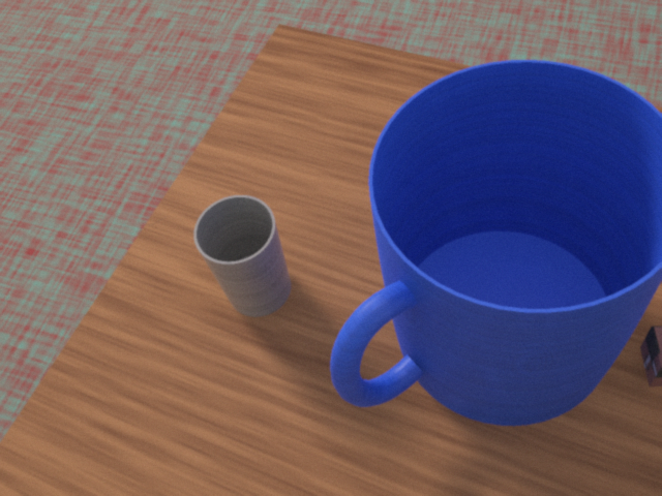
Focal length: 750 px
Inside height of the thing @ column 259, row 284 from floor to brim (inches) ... 1.7 inches
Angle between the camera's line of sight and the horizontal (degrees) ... 57 degrees
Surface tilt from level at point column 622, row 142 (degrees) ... 90 degrees
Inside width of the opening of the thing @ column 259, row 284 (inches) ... 1.3 inches
